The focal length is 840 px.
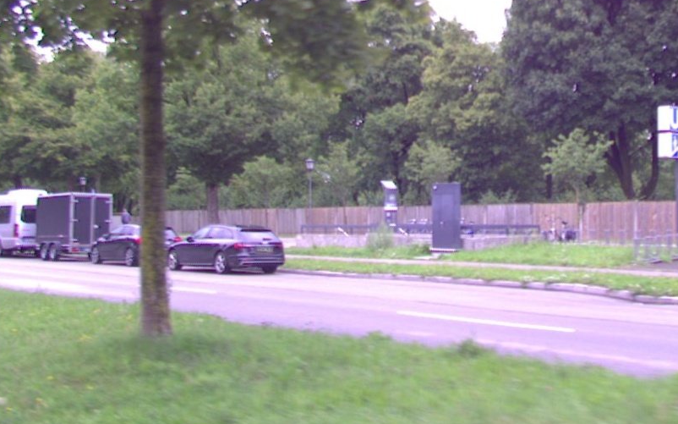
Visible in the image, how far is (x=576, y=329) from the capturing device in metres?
10.6

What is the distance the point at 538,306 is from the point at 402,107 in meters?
41.4

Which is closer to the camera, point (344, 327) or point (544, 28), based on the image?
point (344, 327)

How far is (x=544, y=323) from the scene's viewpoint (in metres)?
11.5

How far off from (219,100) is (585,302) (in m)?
25.4

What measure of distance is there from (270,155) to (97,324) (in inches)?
1192

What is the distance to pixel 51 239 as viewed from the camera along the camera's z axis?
3571 cm

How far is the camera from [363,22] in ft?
24.5

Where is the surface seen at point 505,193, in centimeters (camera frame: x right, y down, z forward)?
(1038, -112, 5174)

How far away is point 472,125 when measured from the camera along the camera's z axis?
47.1m

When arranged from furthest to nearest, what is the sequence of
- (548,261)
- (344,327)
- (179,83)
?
(179,83), (548,261), (344,327)

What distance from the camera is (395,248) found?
28153 millimetres

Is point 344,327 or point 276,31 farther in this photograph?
point 344,327

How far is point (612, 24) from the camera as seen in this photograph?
41.7 metres

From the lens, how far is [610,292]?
17.2m

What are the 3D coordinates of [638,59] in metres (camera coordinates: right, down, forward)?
(14.75, -7.32, 39.70)

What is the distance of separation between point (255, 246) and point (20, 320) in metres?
13.9

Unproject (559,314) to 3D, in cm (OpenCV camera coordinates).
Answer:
(339, 154, 1267)

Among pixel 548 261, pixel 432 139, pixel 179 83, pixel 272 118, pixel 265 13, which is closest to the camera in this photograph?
pixel 265 13

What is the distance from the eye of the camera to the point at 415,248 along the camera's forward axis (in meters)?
28.0

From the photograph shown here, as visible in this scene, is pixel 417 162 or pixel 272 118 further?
pixel 417 162

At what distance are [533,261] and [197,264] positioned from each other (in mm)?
10153

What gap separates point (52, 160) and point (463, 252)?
1350 inches
